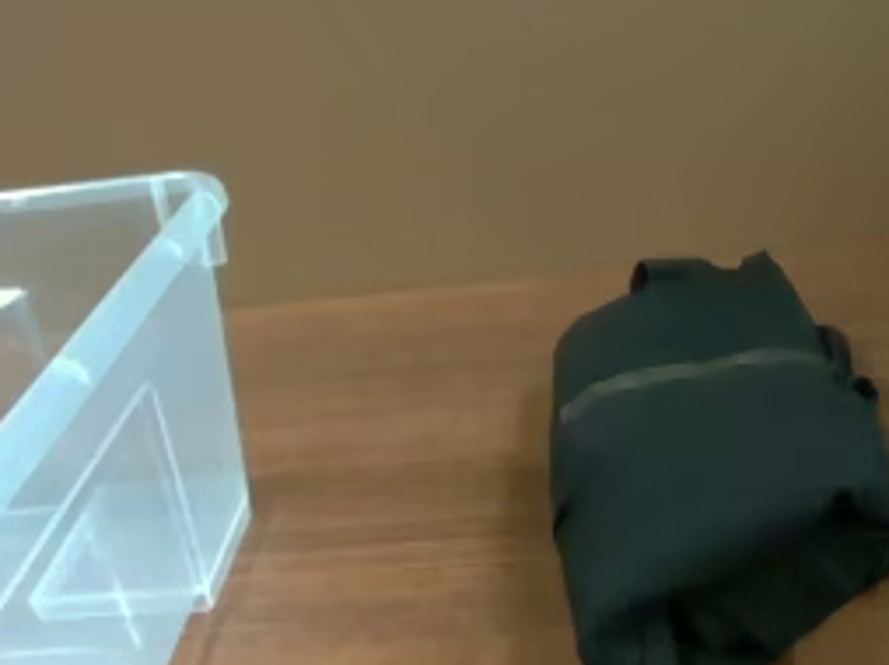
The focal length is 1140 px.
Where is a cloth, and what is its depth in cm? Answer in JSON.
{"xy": [729, 509], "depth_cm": 32.0}
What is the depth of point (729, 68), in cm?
58.2
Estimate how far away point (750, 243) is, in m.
0.628
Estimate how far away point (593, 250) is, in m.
0.632
